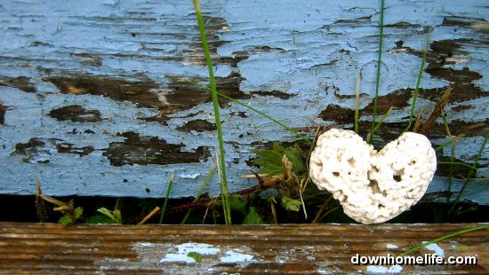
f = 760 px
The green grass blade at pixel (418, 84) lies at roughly 300 mm from the camera.
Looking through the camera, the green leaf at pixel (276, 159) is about 322 mm away.
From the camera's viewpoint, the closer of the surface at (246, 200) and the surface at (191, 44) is the surface at (191, 44).
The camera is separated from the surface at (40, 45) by 289 mm.
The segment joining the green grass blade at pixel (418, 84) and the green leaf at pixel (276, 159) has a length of 67 mm.
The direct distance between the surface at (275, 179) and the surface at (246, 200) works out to 24 mm.
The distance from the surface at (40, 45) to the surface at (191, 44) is 58 mm.
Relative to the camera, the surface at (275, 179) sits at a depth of 320 mm.
